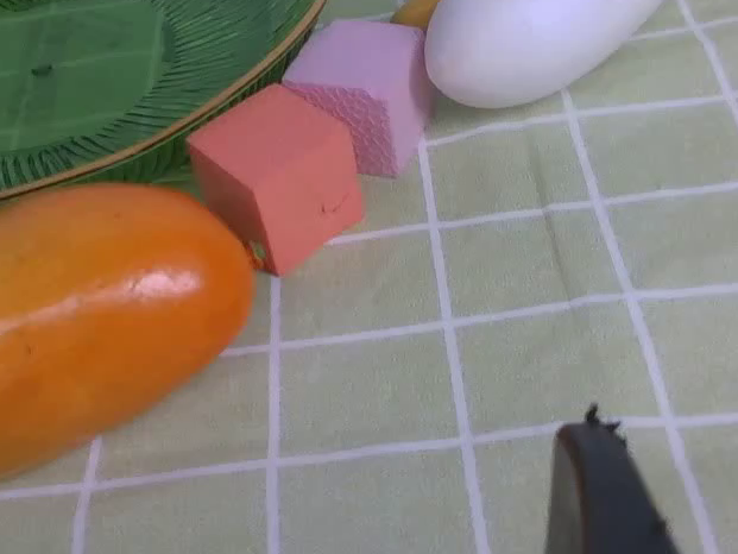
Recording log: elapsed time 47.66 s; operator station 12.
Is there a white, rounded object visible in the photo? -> Yes, a smooth white object with a rounded end is visible.
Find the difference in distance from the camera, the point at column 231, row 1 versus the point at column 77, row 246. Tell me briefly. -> 6.7 inches more distance.
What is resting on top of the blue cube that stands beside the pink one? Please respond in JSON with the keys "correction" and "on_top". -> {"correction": "The cube beside the pink one is reddish-orange, not blue.", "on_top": null}
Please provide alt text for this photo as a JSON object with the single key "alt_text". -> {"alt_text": "Two coloured blocks, a glossy orange fruit-like object, a white rounded object and a green glass dish on a checked cloth."}
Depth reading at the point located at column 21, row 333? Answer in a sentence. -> It's about 9.8 inches away.
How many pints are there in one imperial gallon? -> There are eight imperial pints in one imperial gallon.
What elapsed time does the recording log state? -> The recording log states an elapsed time of 47.66 s.
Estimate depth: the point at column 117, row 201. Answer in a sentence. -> That's 10.5 inches.
